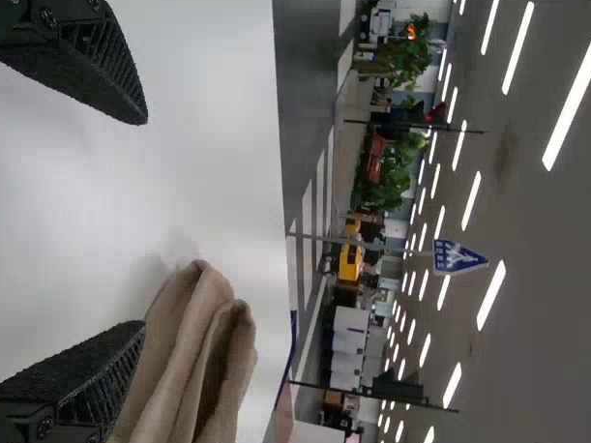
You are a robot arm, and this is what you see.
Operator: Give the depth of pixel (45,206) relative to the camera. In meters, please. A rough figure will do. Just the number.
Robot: 0.2
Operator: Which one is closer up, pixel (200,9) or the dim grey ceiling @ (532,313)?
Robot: pixel (200,9)
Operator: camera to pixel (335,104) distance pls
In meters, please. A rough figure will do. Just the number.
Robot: 6.6
